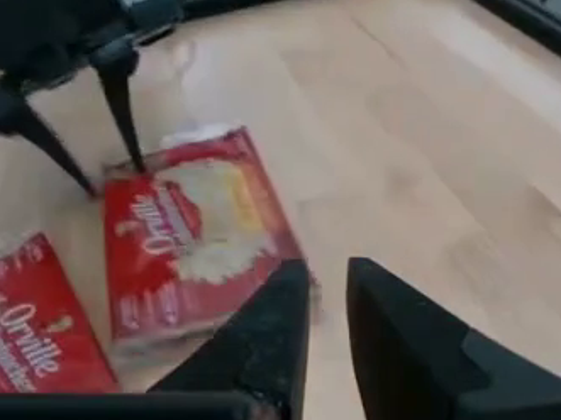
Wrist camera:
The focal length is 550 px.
**What distance separates pixel column 351, row 75 from pixel column 183, row 290, in cm? A rough figure will do. Number only.**
25

**What distance separates pixel column 144, row 83 from pixel column 405, row 17, in cm? A rough figure will do. Number only.**
25

**What distance separates pixel column 422, row 303 from pixel column 100, row 363, in cm? A rough figure will do. Number only.**
22

